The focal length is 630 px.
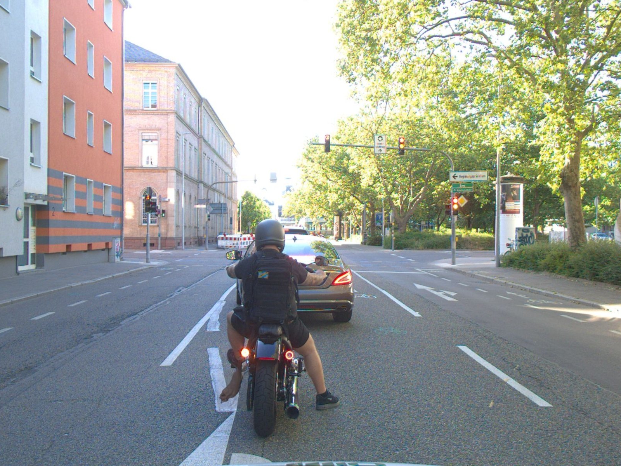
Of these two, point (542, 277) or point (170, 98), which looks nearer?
point (542, 277)

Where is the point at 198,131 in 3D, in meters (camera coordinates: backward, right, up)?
(-60.19, -10.75, 9.35)

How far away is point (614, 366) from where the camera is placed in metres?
7.53

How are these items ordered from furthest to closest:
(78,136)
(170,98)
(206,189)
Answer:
(206,189)
(170,98)
(78,136)

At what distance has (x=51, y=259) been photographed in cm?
2233

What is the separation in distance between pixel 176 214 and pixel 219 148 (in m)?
28.8

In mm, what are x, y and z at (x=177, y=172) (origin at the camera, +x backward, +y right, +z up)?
(-49183, -10441, 4540)

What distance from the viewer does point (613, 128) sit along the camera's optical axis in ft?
74.6

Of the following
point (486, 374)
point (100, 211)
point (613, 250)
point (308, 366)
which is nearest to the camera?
point (308, 366)

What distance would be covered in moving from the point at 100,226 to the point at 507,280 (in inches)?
680

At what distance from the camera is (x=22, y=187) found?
19497mm

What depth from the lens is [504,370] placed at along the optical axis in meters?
7.07

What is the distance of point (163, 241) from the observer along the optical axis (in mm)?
47934

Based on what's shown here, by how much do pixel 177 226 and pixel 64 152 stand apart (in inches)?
1044

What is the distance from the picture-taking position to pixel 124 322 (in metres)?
10.9

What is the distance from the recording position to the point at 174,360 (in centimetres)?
756

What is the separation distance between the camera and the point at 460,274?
24.4m

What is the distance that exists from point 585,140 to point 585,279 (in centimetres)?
591

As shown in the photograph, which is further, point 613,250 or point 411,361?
point 613,250

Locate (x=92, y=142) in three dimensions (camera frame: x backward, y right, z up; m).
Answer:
(-26.58, -9.31, 3.67)

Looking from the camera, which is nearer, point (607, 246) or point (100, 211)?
point (607, 246)

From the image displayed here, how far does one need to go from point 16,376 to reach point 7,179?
13405 millimetres

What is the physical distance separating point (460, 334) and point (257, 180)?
1703 inches
